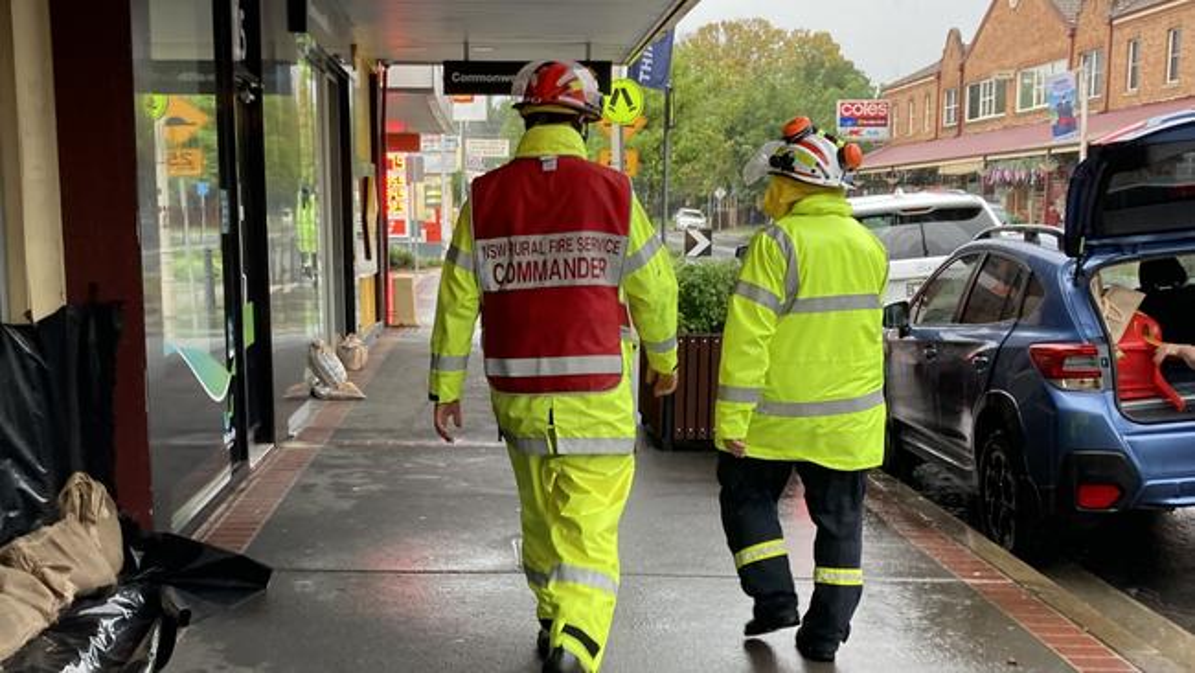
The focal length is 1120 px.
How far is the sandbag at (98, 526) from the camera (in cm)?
406.6
